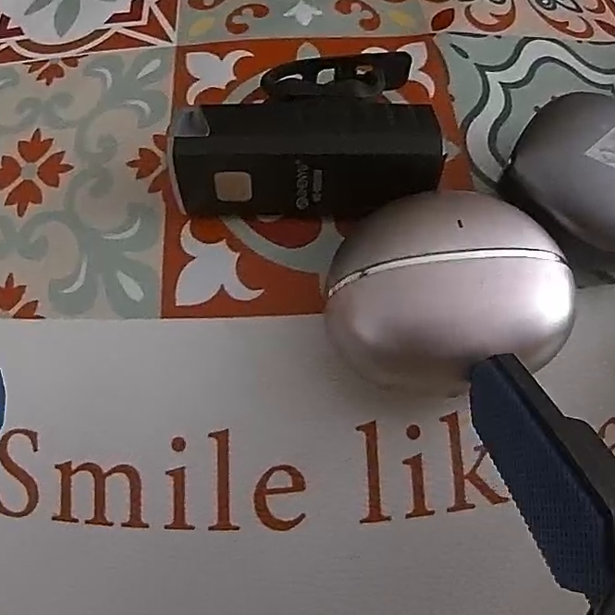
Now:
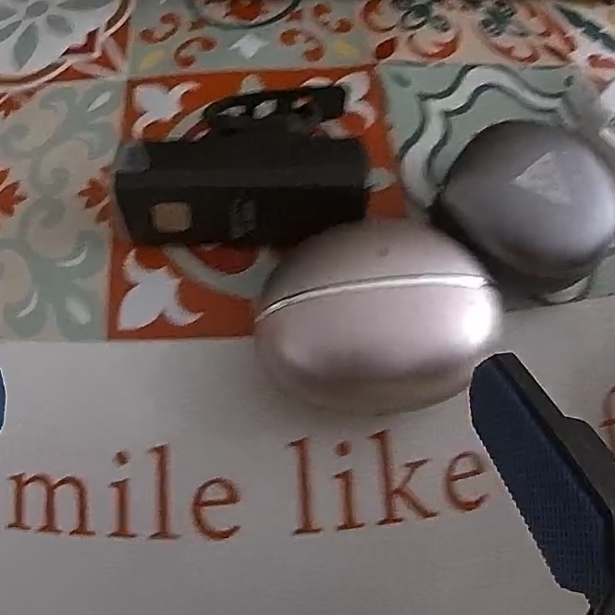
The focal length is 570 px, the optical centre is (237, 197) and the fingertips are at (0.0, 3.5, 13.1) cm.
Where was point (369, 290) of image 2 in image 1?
[441, 263]
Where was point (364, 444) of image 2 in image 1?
[436, 426]
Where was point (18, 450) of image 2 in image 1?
[64, 437]
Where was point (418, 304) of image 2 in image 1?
[490, 279]
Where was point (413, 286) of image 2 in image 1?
[486, 260]
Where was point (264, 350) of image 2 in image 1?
[334, 327]
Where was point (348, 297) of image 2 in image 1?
[419, 270]
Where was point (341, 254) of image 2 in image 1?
[412, 226]
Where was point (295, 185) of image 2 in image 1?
[363, 153]
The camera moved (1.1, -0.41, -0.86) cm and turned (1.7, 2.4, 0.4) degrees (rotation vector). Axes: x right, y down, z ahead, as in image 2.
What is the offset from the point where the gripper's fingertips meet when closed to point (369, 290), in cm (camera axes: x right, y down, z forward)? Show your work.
In image 1: (441, 263)
Lens distortion: too large to triangulate
Estimated depth ≈ 13.1 cm
Right of the camera = (x - centre x) * depth / focal length = (369 - 237) * 13.1 / 570 = 3.0 cm
Down from the camera = (y - centre y) * depth / focal length = (290 - 197) * 13.1 / 570 = 2.1 cm
From the fingertips = (right, down, depth) - fingertips = (3.0, 2.1, 13.1) - (0.0, 3.5, 13.1) = (3.0, -1.4, 0.0) cm
Would the fingertips close on that exact spot? maybe
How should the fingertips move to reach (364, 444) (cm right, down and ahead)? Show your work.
In image 1: (436, 426)
Lens distortion: too large to triangulate
Estimated depth ≈ 13.9 cm
Right of the camera ≈ 3.4 cm
Down from the camera ≈ 6.6 cm
From the fingertips = (right, down, depth) - fingertips = (3.4, 6.6, 13.9) - (0.0, 3.5, 13.1) = (3.4, 3.1, 0.8) cm
Would the fingertips close on that exact spot? no
